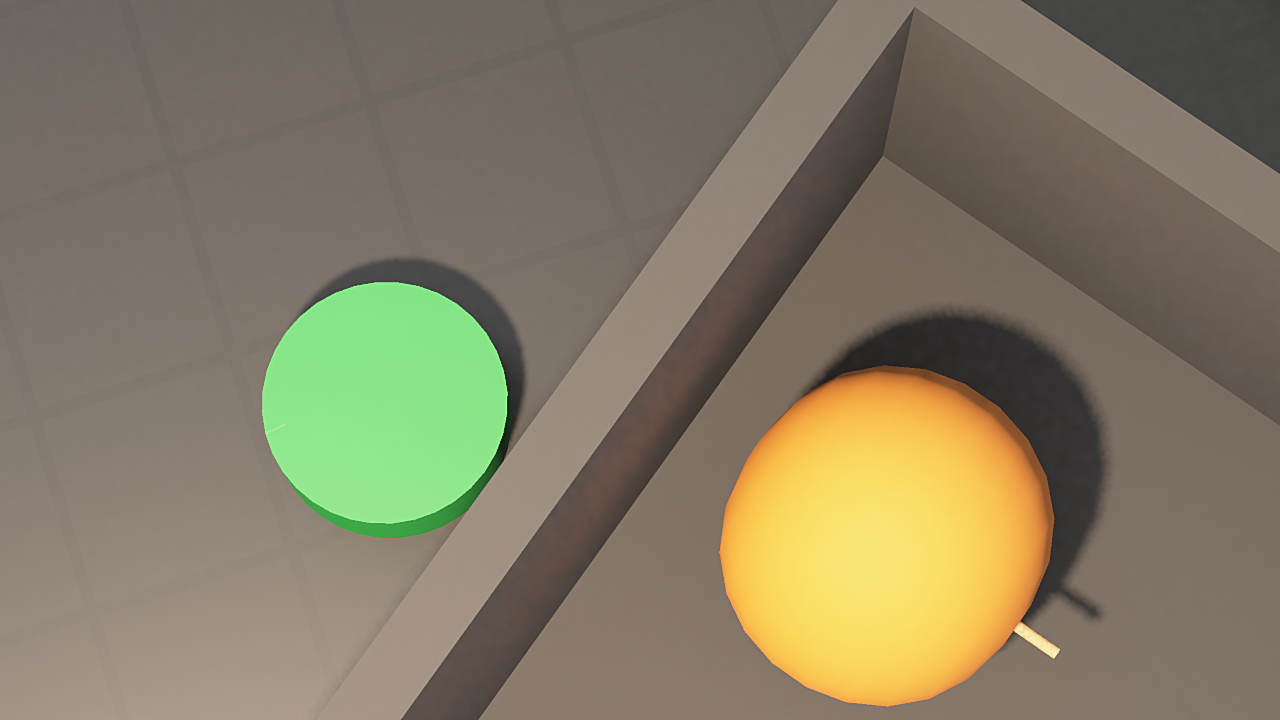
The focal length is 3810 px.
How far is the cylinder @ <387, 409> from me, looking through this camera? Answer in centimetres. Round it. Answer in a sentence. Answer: It's roughly 82 centimeters from the lens.
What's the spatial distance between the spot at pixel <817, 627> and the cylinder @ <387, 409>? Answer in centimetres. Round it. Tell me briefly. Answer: Approximately 11 centimeters.
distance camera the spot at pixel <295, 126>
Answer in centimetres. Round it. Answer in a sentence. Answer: I'd say 86 centimeters.
